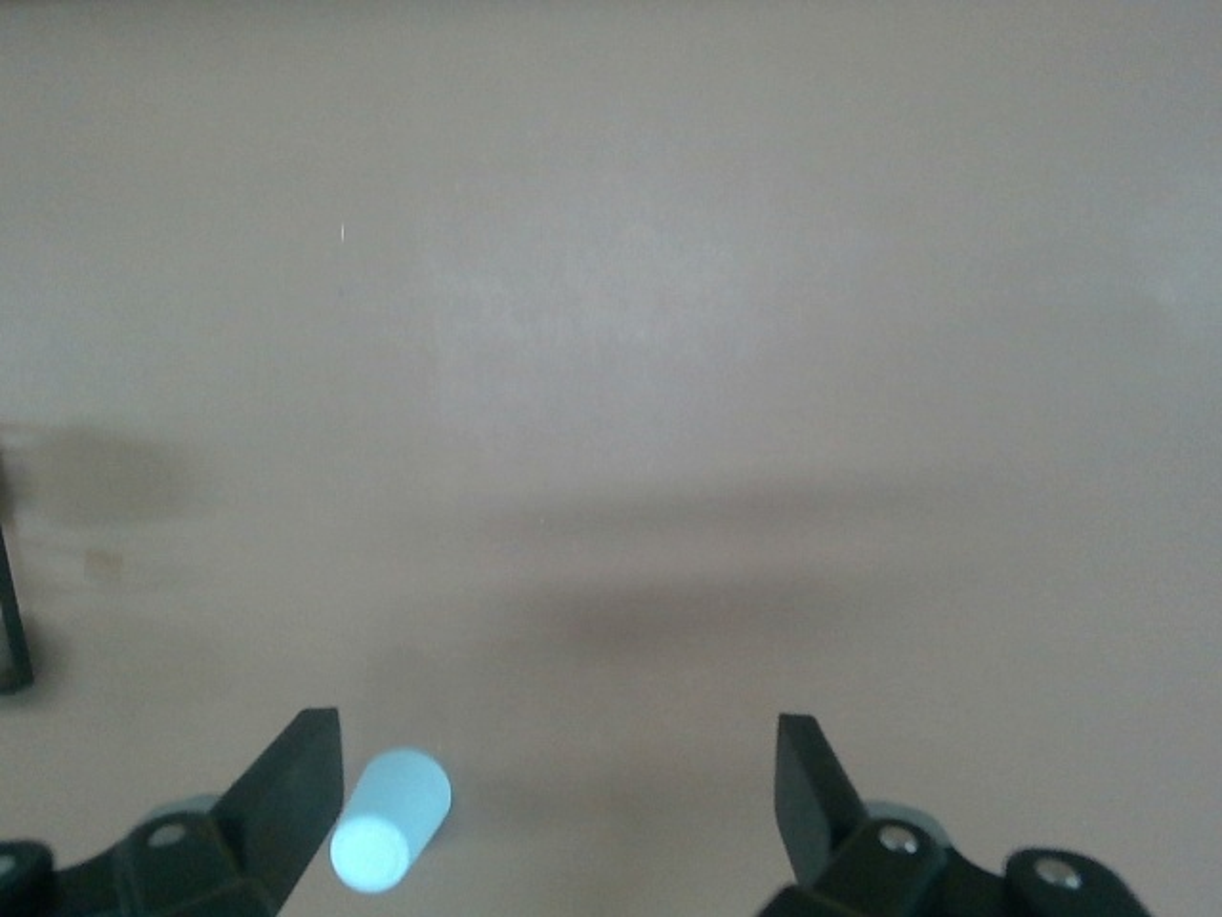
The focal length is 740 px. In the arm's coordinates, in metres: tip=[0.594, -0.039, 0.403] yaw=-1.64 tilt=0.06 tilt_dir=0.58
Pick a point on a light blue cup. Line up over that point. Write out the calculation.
Light blue cup: at (396, 810)
Where the gripper would land: (615, 501)
Error right in the picture ≈ -0.160 m
Error up in the picture ≈ -0.218 m
Picture right, in the arm's axes = (cos(yaw), sin(yaw)) = (cos(-1.64), sin(-1.64)) = (-0.069, -0.998)
Picture up, in the arm's axes = (-sin(yaw), cos(yaw)) = (0.998, -0.069)
Move = error right × picture right + error up × picture up = -0.160 × (-0.069, -0.998) + (-0.218) × (0.998, -0.069) = (-0.207, 0.175) m
New position = tip + move = (0.594, -0.039) + (-0.207, 0.175) = (0.387, 0.136) m
Length of the move = √((-0.207)² + 0.175²) = 0.271 m
Already lined up (within 0.02 m)? 0.271 ≥ 0.02, so no
